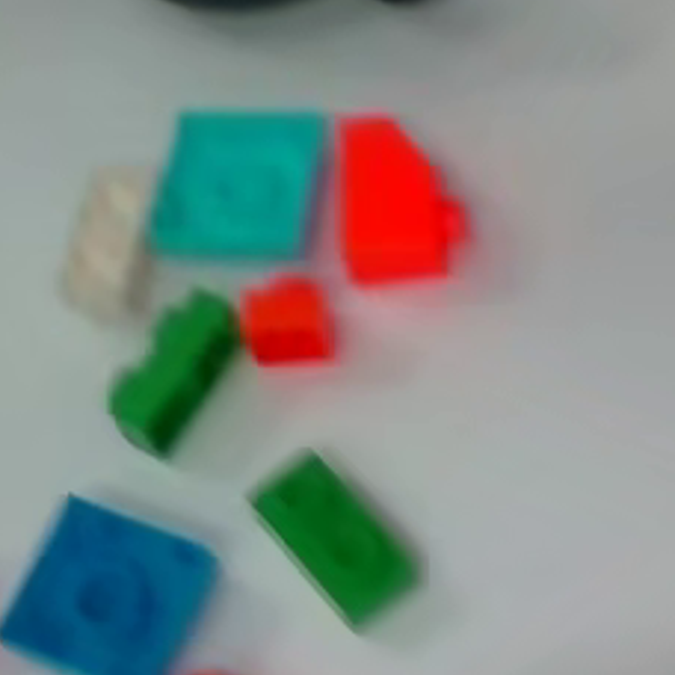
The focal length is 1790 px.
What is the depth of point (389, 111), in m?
0.376
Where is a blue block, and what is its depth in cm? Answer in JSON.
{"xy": [116, 587], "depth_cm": 33.1}
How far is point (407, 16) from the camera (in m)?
0.386
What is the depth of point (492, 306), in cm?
34.6
